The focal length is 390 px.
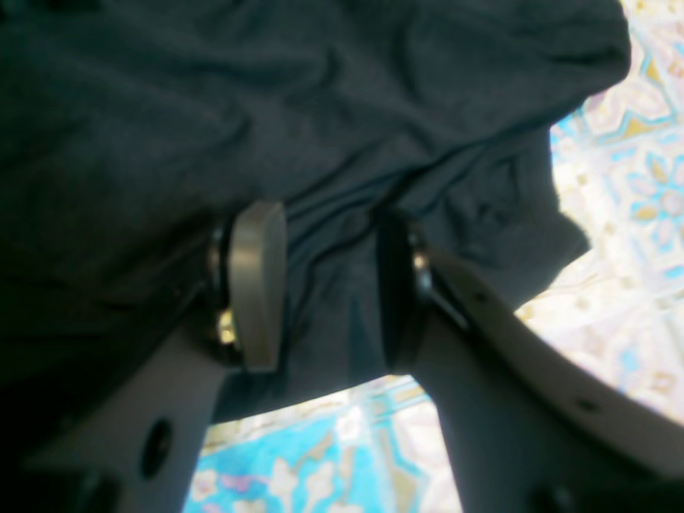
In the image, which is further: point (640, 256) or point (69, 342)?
point (640, 256)

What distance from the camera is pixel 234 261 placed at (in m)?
0.085

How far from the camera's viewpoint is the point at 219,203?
0.621ft

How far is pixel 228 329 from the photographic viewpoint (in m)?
0.089

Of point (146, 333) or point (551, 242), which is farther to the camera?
point (551, 242)

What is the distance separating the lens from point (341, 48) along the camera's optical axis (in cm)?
22.6

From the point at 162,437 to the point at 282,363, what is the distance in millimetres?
113

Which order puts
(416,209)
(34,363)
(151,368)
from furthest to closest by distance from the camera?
(416,209) → (34,363) → (151,368)

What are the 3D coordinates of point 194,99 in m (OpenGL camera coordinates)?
(-0.077, 0.082, -0.199)

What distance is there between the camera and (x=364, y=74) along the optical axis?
0.225 meters

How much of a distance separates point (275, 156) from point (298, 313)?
82mm

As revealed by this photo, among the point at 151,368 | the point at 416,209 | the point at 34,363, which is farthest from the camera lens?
the point at 416,209

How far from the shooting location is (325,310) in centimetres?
18.9

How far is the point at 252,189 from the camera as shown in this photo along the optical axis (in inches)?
7.66

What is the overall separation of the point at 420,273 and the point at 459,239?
0.137 metres

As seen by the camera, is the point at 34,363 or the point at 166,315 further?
the point at 34,363

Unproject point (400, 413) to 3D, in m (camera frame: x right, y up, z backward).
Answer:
(0.028, -0.076, -0.189)

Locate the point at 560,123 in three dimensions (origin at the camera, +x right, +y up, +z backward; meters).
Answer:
(0.137, 0.084, -0.252)

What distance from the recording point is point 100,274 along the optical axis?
0.562 ft

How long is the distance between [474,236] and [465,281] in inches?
5.57

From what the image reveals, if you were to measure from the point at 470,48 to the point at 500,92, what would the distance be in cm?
3.4

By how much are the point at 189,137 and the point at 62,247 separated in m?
0.078

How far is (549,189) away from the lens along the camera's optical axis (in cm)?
23.6
